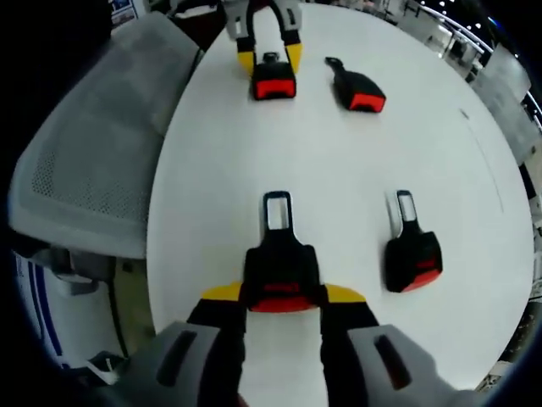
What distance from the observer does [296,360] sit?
10.9cm

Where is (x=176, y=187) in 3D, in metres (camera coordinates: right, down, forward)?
(-0.101, -0.020, 0.159)

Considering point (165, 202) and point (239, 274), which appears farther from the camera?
point (165, 202)

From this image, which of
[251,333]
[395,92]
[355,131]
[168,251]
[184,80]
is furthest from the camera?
[184,80]

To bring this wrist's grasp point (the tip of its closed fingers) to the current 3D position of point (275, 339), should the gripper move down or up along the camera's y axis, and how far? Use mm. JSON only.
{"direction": "down", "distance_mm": 44}

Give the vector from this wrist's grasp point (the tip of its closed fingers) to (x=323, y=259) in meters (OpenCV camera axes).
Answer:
(0.032, -0.022, 0.009)

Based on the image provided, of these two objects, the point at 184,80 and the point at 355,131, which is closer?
the point at 355,131

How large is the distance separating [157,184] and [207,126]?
0.086 meters

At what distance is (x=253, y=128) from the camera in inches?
6.93

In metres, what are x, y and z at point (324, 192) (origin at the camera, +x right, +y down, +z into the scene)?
(0.041, -0.014, 0.151)

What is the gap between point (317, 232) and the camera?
141 millimetres

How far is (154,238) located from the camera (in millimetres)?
144

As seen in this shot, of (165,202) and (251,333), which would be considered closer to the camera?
(251,333)

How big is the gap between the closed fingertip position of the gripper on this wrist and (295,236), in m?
0.043

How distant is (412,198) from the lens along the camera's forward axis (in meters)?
0.136

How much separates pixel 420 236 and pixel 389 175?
0.070 metres

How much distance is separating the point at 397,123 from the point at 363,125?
0.195 ft

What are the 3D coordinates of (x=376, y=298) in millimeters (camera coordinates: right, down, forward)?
(84, 77, 121)

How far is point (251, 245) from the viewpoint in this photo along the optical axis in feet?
0.460

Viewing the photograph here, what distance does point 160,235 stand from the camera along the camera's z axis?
0.145 metres

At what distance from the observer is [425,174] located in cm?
15.4

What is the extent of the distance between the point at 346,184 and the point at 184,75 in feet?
1.179

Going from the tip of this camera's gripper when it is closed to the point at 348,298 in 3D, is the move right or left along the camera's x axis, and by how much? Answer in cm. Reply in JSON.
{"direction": "right", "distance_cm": 3.5}

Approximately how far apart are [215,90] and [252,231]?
209 mm

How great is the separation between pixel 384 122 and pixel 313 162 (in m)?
0.121

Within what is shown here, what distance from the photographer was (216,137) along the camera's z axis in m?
0.175

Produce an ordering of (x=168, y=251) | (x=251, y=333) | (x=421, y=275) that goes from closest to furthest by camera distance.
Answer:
1. (x=421, y=275)
2. (x=251, y=333)
3. (x=168, y=251)
